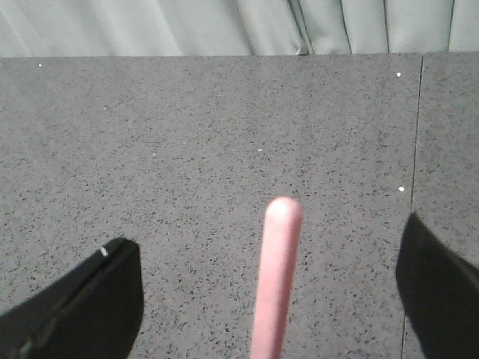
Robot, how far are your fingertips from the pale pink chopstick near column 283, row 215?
about 1.0 inches
